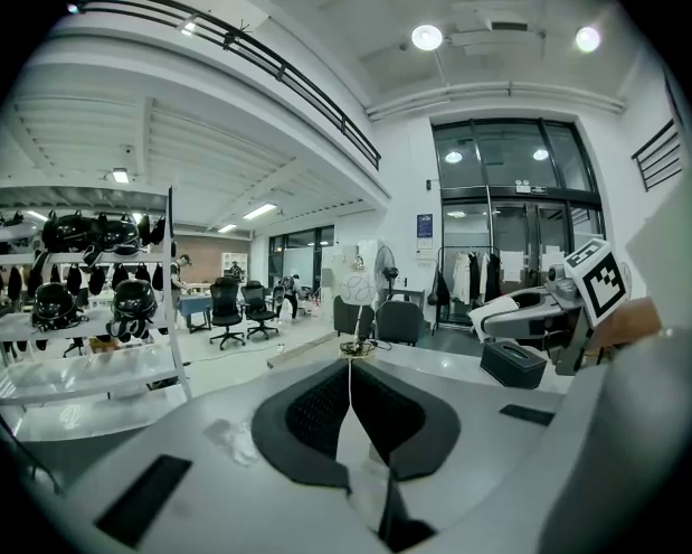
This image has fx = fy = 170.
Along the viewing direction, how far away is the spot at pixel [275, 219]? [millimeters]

4732 millimeters.

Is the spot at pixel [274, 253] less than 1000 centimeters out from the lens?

Yes.

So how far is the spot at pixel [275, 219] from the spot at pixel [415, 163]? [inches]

157.3 inches.

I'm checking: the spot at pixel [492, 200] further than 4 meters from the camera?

No.

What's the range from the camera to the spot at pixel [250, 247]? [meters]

5.307 meters.

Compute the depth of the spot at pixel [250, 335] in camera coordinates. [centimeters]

297.1 centimeters.

